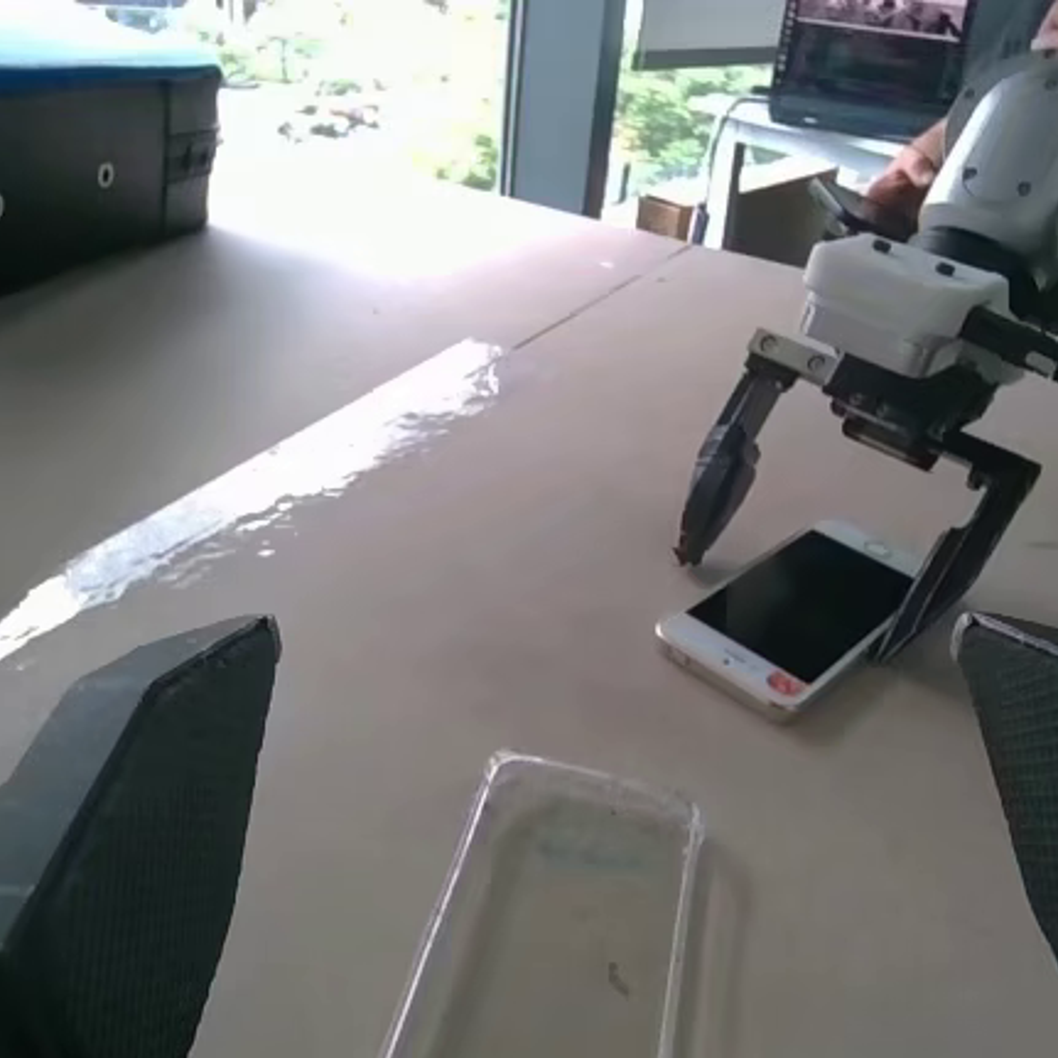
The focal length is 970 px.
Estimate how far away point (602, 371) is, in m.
0.47
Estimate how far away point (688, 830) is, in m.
0.24
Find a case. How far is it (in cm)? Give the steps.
Pixel: (543, 970)
Edge pixels: (413, 963), (681, 998)
Apparent span = √((681 − 413)² + (998 − 963)²) = 270 px
Physical span ≈ 5.6 cm
Depth = focal length × physical span / apparent span = 970 × 5.6 / 270 = 20.1 cm
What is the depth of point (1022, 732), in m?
0.09
